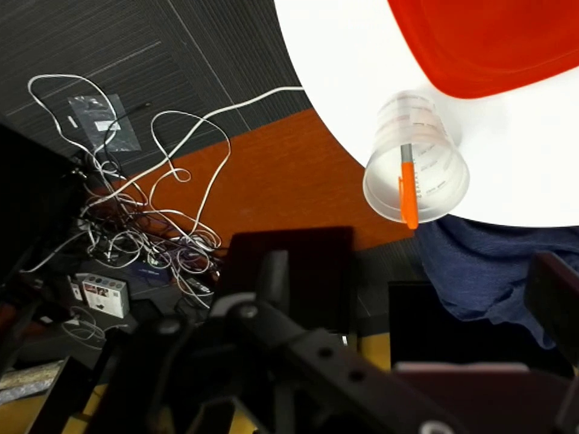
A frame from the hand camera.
### What distance separates point (x=129, y=44) from point (x=476, y=304)? [m]
~1.04 m

### Where along the depth axis is point (x=69, y=358), counting from the camera? [m]
~2.32 m

### Let me know the depth of point (x=498, y=41). [m]
~0.39 m

